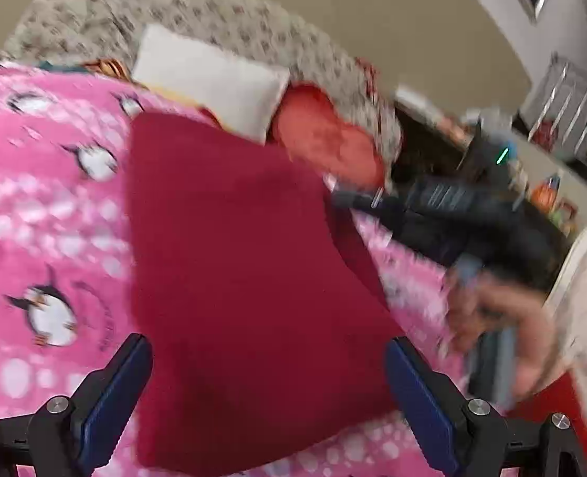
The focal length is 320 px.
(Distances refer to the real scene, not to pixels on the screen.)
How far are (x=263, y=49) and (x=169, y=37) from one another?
286 mm

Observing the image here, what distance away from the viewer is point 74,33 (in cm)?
57.7

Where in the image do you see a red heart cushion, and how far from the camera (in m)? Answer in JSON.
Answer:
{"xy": [325, 140], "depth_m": 0.940}

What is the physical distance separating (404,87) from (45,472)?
1.563m

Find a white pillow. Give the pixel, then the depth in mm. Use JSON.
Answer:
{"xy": [210, 82], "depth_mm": 736}

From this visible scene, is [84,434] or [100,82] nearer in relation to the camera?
[84,434]

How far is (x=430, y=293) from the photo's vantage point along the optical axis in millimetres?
432

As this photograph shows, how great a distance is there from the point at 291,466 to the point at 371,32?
1.380 meters

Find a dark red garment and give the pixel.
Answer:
(241,271)

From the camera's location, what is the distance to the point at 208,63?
742 mm

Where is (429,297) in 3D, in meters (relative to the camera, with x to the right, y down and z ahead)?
(0.193, 0.080, 0.426)

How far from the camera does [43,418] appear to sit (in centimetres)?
5.4

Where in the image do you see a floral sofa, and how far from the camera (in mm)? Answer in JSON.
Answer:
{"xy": [220, 19], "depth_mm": 763}

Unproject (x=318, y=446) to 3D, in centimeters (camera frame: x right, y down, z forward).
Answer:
(2.0, 13.9, 18.6)

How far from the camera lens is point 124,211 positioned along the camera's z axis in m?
0.228

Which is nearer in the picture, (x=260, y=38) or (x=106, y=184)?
(x=106, y=184)

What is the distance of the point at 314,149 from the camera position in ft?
2.990

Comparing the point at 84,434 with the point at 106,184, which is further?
the point at 106,184

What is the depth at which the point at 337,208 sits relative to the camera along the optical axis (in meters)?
0.320

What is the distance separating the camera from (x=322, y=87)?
997 mm

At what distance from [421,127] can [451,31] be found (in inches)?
21.71
